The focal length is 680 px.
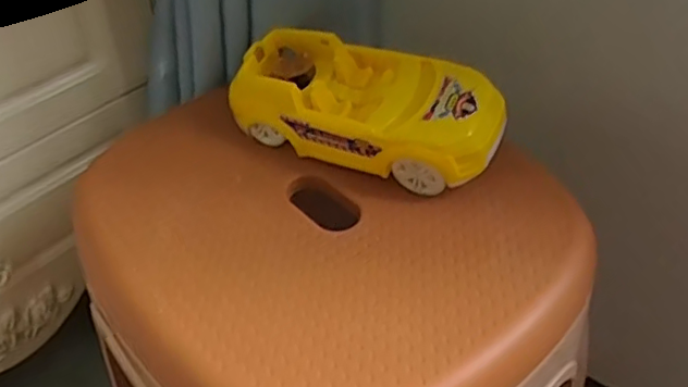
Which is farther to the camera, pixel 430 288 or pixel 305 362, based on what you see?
pixel 430 288

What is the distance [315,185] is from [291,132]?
1.58 inches

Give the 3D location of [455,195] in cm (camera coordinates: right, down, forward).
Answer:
(7.3, 0.1, 44.4)

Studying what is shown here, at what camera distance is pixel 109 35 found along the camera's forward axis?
530mm

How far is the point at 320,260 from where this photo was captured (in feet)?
1.346

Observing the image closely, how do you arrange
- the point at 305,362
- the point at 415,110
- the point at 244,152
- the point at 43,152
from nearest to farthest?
1. the point at 305,362
2. the point at 415,110
3. the point at 244,152
4. the point at 43,152

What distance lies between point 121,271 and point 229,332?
0.079 m

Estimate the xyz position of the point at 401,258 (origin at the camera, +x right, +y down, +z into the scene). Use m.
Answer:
(0.034, 0.039, 0.408)

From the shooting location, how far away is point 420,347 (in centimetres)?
35.7

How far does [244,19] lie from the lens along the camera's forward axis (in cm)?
51.4

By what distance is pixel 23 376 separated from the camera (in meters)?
0.852

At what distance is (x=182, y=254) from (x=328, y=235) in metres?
0.090

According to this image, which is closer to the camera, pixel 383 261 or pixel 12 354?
pixel 383 261

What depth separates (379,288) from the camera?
0.388 metres

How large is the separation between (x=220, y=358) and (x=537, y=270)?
0.611ft

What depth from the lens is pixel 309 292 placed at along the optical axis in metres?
0.389

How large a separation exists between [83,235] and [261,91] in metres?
0.149

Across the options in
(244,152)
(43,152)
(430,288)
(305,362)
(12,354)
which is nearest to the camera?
(305,362)

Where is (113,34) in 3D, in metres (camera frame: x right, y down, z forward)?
(-0.181, -0.125, 0.533)

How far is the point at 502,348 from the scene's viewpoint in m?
0.362

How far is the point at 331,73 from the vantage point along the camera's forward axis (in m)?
0.471

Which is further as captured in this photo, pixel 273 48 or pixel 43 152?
pixel 43 152

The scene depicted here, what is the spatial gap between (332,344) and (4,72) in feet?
1.046
